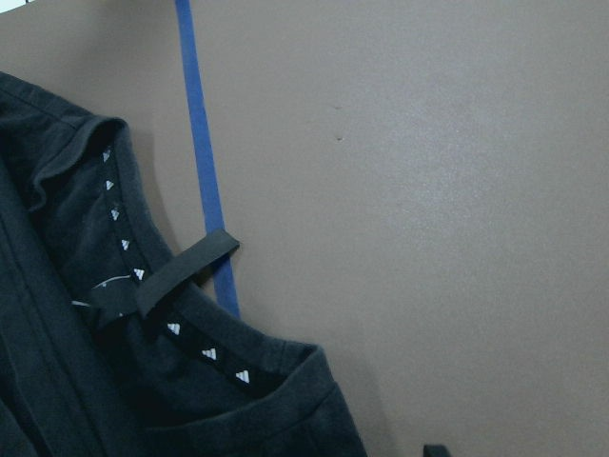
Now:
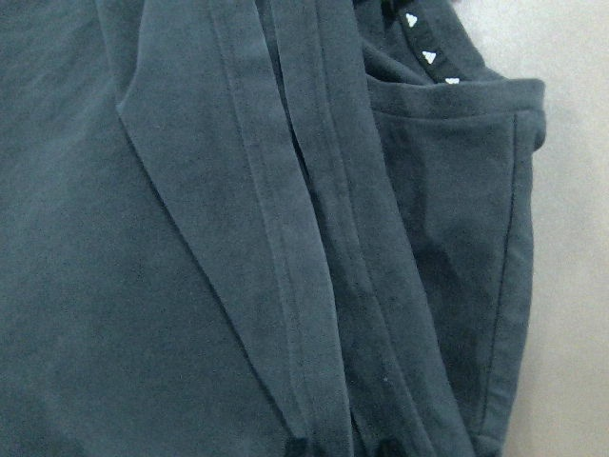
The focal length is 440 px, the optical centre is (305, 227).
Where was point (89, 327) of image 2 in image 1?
out of view
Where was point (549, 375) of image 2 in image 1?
out of view
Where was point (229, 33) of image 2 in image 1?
out of view
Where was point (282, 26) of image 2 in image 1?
out of view
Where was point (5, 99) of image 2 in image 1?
out of view
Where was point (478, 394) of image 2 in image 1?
out of view
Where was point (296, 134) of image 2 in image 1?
out of view
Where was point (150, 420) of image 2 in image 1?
out of view
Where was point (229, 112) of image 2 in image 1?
out of view
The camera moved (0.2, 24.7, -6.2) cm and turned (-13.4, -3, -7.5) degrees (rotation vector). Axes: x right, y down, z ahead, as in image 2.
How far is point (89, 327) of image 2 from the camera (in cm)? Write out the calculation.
In image 1: out of view, so can't triangulate
Depth ≈ 18.6 cm
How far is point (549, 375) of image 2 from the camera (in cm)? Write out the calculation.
In image 1: out of view, so can't triangulate
Depth ≈ 16.8 cm
